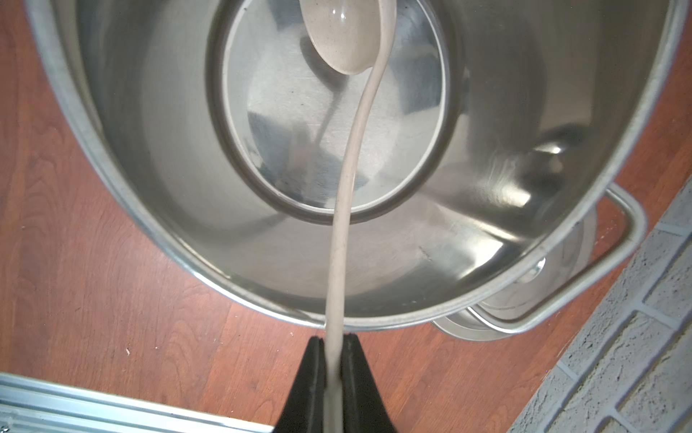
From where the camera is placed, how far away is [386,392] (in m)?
0.380

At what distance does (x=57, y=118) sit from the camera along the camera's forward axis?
23.2cm

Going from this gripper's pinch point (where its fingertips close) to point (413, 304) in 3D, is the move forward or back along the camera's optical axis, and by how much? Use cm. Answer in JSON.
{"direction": "forward", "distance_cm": 4.4}

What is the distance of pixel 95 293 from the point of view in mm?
284

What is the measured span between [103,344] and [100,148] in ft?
1.136

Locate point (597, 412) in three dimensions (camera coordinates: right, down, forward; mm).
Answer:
(407, 287, 378)

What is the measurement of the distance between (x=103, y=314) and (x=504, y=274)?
41.6cm

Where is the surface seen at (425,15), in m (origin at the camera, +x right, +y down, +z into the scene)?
(0.086, -0.181, 0.237)

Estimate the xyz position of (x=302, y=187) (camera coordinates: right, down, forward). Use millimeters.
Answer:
(-38, -28, 269)

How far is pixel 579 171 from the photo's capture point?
132 mm

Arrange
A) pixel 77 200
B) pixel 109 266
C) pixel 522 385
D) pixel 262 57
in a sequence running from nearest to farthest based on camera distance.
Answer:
pixel 262 57 → pixel 77 200 → pixel 109 266 → pixel 522 385

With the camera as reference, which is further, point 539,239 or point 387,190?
point 387,190

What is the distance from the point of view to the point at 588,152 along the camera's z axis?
0.131 meters

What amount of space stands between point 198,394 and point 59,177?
0.301 m

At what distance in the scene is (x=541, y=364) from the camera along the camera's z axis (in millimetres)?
404

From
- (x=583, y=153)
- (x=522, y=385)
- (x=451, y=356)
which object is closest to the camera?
(x=583, y=153)

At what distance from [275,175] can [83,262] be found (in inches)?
9.33

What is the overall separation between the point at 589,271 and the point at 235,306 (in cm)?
33.0

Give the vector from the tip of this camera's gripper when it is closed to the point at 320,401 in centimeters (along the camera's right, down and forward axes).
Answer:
(-0.5, -0.3, -2.9)

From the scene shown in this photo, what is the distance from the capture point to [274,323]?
1.059 feet

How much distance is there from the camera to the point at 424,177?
0.881ft

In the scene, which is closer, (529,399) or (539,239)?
(539,239)

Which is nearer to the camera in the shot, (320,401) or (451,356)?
(320,401)

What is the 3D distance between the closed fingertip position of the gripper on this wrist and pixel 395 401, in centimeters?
38.4

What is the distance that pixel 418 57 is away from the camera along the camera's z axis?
0.811ft

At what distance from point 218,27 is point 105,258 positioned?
0.262 meters

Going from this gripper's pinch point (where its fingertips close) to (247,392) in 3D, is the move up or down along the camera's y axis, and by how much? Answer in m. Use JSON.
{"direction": "down", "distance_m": 0.188}
